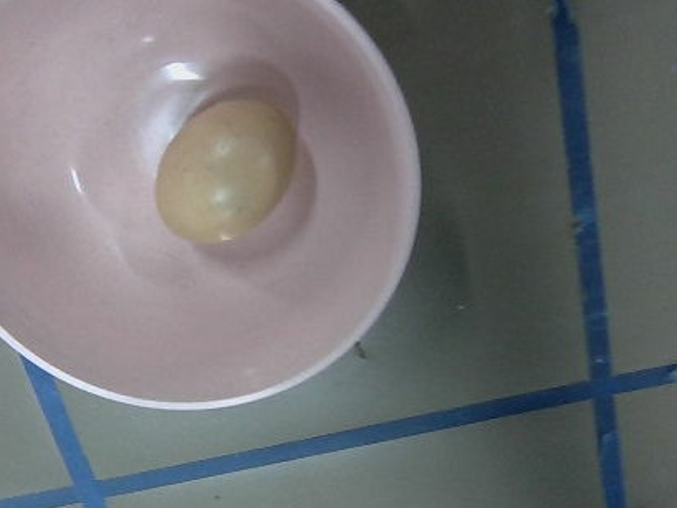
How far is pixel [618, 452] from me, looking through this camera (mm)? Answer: It's 353 mm away.
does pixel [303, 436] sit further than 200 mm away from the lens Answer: Yes
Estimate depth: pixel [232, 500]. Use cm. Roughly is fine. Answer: Pixel [232, 500] sits about 35 cm away.
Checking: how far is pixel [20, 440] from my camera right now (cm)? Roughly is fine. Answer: 33 cm or so.
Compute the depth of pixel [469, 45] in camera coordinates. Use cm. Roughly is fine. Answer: About 28 cm.
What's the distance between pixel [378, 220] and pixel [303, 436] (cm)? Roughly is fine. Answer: roughly 13 cm
